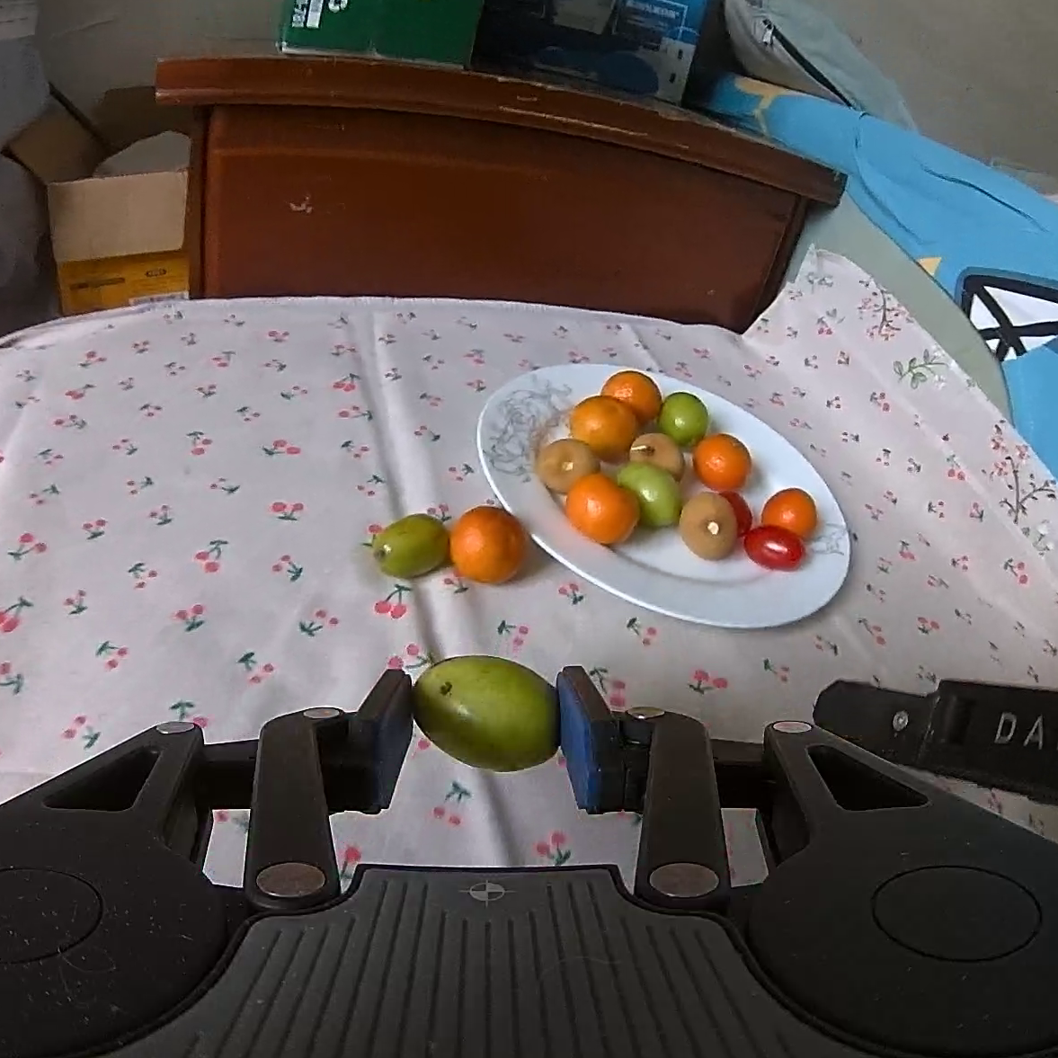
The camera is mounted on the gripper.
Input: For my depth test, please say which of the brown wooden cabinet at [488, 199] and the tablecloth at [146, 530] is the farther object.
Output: The brown wooden cabinet
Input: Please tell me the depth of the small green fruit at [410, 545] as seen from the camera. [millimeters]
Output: 261 millimeters
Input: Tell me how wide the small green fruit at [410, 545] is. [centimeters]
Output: 3 centimeters
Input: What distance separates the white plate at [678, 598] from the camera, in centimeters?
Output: 27 centimeters
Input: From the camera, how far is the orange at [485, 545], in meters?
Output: 0.26 meters
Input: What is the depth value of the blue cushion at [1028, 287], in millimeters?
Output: 294 millimeters
